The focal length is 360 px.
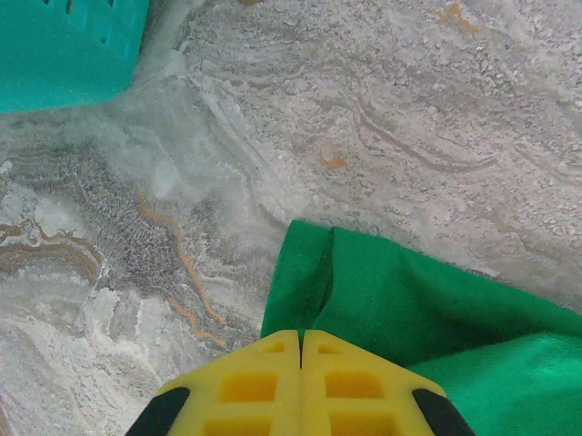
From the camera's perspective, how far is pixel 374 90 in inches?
4.91

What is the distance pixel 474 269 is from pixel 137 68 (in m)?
0.15

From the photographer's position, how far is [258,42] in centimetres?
12.9

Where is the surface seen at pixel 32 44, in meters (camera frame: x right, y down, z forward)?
(-0.057, -0.038, 0.076)

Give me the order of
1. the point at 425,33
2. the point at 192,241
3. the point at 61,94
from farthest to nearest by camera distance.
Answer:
the point at 192,241 → the point at 425,33 → the point at 61,94

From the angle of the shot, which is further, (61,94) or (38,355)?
(38,355)

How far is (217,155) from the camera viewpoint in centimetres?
13.5

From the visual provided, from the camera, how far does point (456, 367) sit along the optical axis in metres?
0.12

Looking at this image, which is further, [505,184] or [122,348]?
[122,348]

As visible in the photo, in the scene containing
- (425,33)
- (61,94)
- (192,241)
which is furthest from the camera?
(192,241)

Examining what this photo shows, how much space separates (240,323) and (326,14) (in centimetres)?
11.9

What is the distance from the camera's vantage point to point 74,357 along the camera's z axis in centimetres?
15.4

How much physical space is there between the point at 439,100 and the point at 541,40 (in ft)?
0.12

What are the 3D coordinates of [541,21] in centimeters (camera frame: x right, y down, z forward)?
(8.0, -6.4, 11.5)

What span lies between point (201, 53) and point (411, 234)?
0.10 metres

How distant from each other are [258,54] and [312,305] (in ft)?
0.31

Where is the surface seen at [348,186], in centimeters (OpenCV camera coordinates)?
(1.9, -1.2, 12.9)

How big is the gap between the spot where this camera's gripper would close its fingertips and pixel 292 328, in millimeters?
37

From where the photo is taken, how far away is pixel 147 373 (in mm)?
150

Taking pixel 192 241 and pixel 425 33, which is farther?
pixel 192 241

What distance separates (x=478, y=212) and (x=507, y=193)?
11 millimetres

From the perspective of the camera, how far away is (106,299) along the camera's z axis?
0.488 ft

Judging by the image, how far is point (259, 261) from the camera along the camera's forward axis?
0.14 m

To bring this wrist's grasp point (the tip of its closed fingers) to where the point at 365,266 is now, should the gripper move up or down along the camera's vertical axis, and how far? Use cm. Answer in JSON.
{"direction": "up", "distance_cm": 1.8}

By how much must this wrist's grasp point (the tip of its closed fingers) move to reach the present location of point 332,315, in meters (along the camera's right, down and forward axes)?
(0.012, 0.000, 0.034)

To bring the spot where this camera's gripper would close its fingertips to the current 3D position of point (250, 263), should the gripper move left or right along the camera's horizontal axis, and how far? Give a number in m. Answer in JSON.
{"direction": "left", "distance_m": 0.019}

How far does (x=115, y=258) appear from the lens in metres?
0.15
